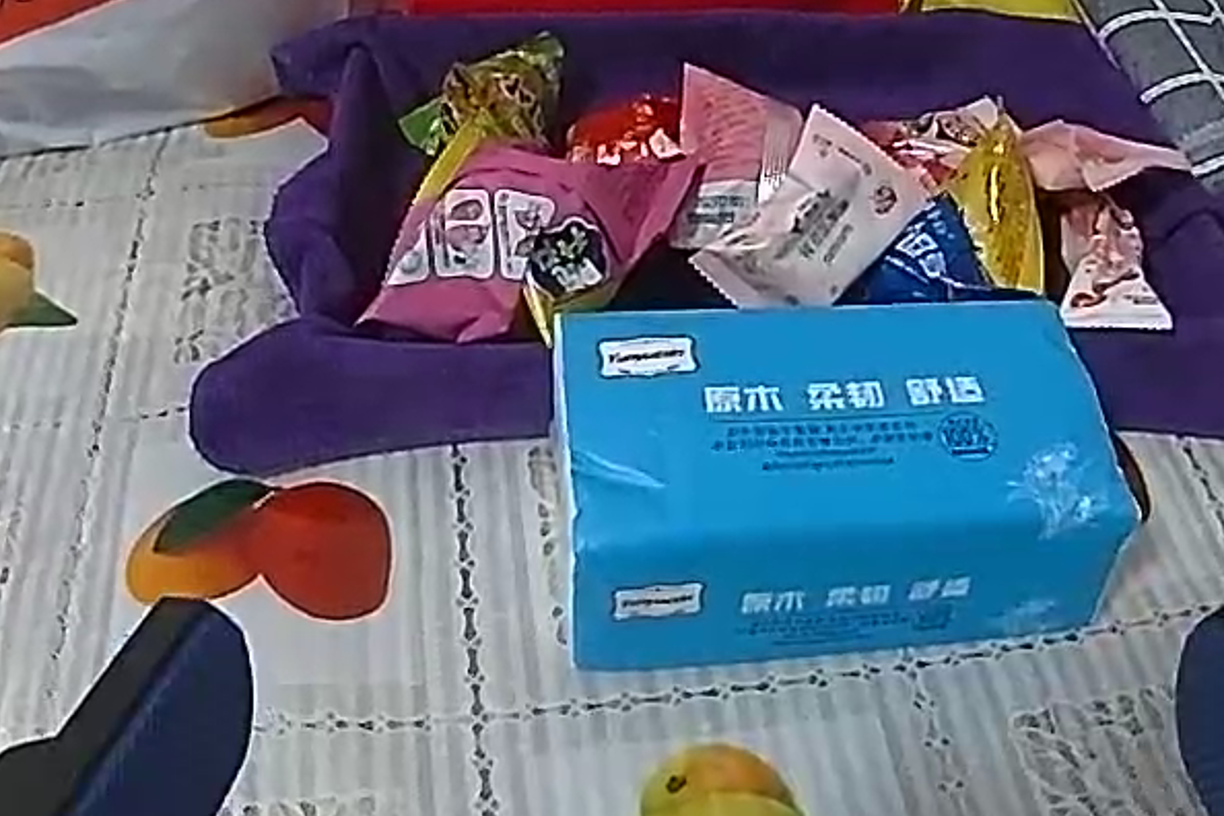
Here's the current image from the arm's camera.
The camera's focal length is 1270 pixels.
<question>How wide must the gripper open to fit around the blue tissue pack located at (775, 479)?</question>
<answer>Approx. 9.9 cm.</answer>
<question>Camera-to-soft purple towel located at (328, 386) range?</question>
<answer>Approx. 37.4 cm.</answer>
<question>how big is the blue tissue pack located at (775, 479) lengthwise</question>
<answer>Approx. 15.1 cm.</answer>
